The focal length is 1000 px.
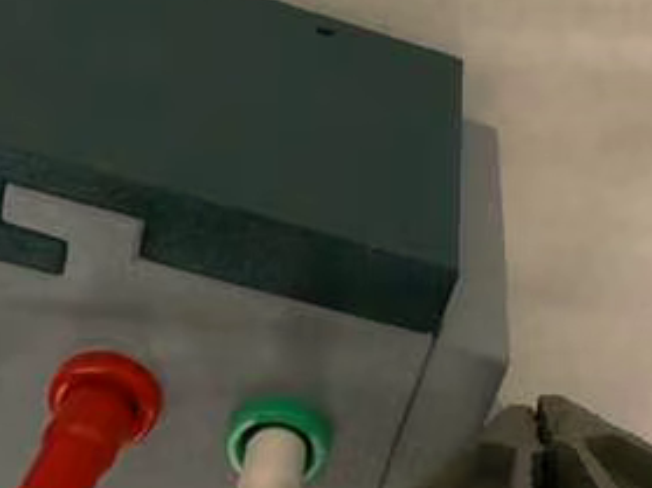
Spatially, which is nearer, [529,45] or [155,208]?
[155,208]

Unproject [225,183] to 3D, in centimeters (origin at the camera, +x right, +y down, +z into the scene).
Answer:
(-1.1, -0.7, 12.3)

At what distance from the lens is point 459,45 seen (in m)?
0.19

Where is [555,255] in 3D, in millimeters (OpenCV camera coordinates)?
(50, 3, 213)

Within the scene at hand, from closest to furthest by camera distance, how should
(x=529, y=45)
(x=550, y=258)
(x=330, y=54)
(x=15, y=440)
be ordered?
1. (x=15, y=440)
2. (x=330, y=54)
3. (x=529, y=45)
4. (x=550, y=258)

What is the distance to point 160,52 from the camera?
0.15 metres

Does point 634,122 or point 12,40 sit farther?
point 634,122

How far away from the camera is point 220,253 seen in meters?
0.12

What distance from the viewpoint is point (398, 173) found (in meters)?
0.14

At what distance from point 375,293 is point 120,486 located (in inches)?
1.92

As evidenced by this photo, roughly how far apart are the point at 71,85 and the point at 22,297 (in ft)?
0.09

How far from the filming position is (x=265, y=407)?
13.2cm

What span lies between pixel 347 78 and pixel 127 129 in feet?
0.15

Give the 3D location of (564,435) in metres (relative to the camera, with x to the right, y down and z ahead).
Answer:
(0.029, 0.023, 0.117)

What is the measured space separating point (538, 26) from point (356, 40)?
3.8cm

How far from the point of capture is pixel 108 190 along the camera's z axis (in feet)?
0.39

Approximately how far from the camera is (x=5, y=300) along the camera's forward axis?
128 mm

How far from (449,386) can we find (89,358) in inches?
1.79

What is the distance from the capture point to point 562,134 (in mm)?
199

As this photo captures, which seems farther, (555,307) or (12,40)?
(555,307)

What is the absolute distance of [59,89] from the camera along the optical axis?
132 millimetres

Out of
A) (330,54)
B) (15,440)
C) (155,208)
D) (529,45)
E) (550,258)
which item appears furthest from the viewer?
(550,258)
